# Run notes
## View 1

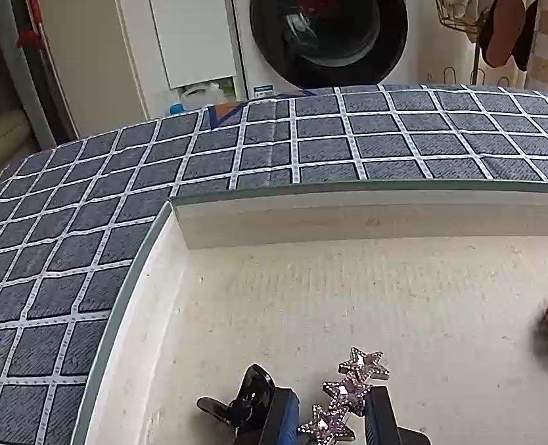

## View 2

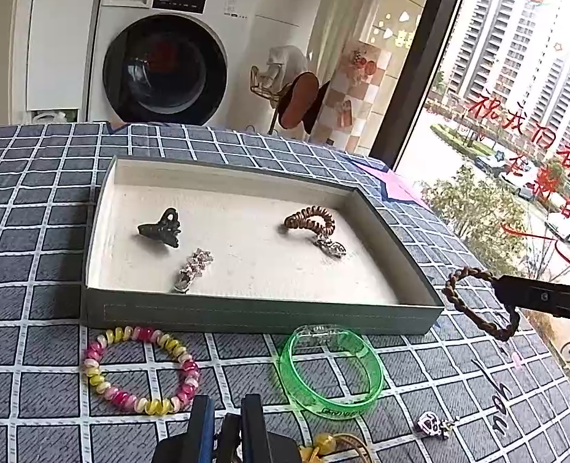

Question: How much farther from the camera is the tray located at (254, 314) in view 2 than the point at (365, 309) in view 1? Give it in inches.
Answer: 3.1 in.

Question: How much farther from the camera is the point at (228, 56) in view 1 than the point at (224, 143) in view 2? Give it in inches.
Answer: 28.8 in.

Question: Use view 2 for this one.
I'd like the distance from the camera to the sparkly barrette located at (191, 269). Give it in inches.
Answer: About 11.2 in.

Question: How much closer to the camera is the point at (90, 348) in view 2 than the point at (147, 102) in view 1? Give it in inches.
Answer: 35.5 in.

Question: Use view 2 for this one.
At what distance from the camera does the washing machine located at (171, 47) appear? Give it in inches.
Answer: About 48.8 in.

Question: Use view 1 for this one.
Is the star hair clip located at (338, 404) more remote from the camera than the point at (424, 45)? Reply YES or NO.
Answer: NO.

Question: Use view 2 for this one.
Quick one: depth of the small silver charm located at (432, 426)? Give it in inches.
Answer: About 9.4 in.

